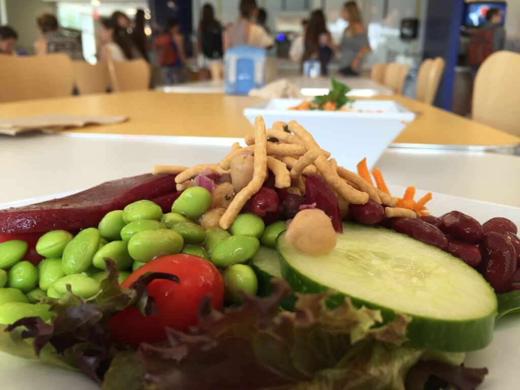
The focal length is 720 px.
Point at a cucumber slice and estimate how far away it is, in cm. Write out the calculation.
Location: (399, 285)
Edge pixels: (277, 241), (493, 318)
Size in the image = sqrt((493 - 277)**2 + (318 - 241)**2) = 229 px
Physical size ~ 4.6 cm
Depth = focal length * physical size / size in the image = 720 * 4.6 / 229 = 14.5 cm
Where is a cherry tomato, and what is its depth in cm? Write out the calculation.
Location: (169, 299)
Edge pixels: (114, 338), (214, 265)
Size in the image = sqrt((214 - 114)**2 + (338 - 265)**2) = 124 px
Physical size ~ 2.5 cm
Depth = focal length * physical size / size in the image = 720 * 2.5 / 124 = 14.5 cm
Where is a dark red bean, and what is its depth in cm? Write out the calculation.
Location: (498, 261)
Edge pixels: (493, 231), (502, 292)
Size in the image = sqrt((502 - 493)**2 + (292 - 231)**2) = 62 px
Physical size ~ 1.4 cm
Depth = focal length * physical size / size in the image = 720 * 1.4 / 62 = 16.3 cm
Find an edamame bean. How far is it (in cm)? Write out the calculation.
Location: (154, 244)
Edge pixels: (128, 249), (183, 239)
Size in the image = sqrt((183 - 128)**2 + (249 - 239)**2) = 56 px
Physical size ~ 1.2 cm
Depth = focal length * physical size / size in the image = 720 * 1.2 / 56 = 15.4 cm
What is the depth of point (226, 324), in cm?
12.9
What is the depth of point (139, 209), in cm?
17.1
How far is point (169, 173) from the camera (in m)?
0.20
